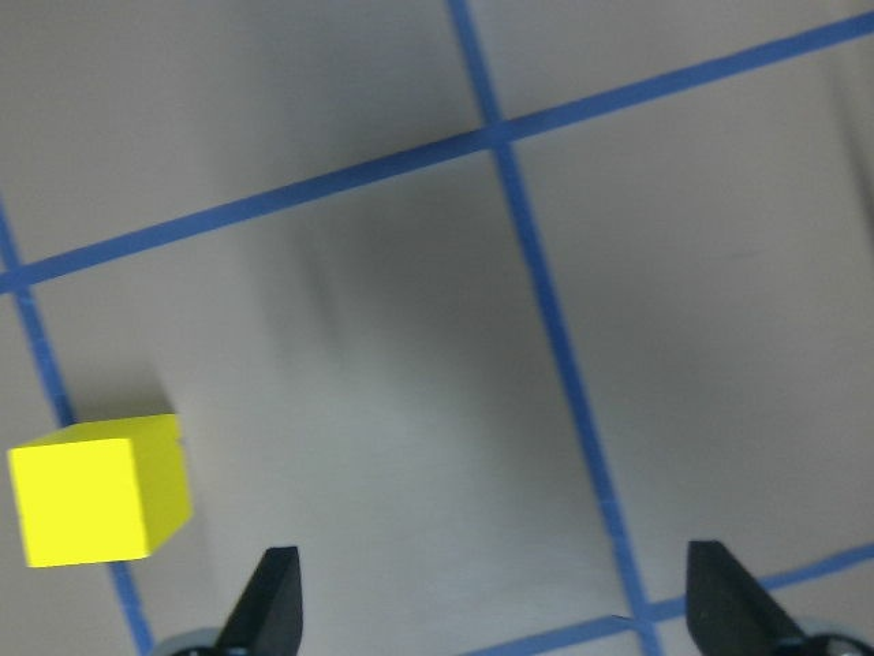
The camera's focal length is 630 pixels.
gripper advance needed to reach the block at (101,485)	9 cm
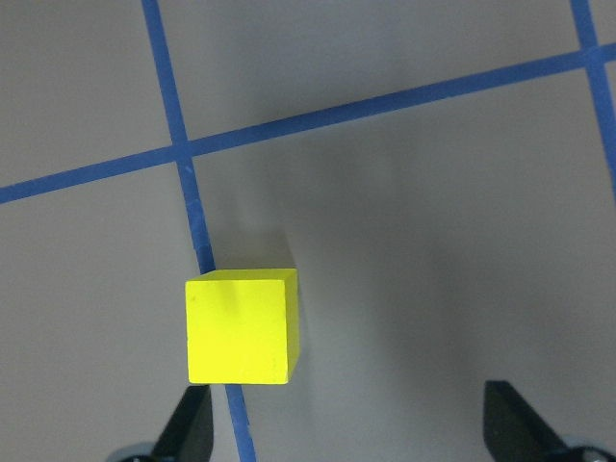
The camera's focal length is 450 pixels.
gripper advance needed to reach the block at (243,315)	5 cm
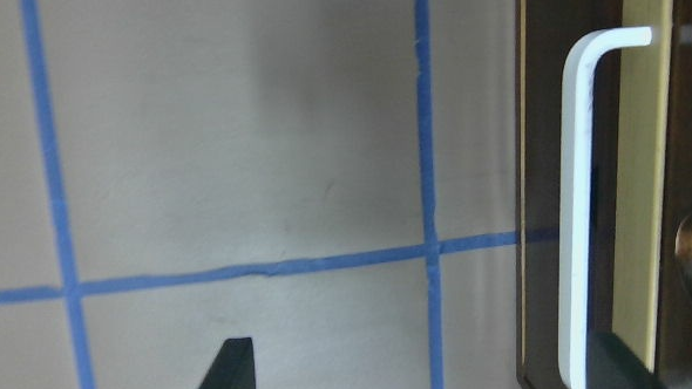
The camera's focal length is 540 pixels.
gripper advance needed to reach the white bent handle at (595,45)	7 cm
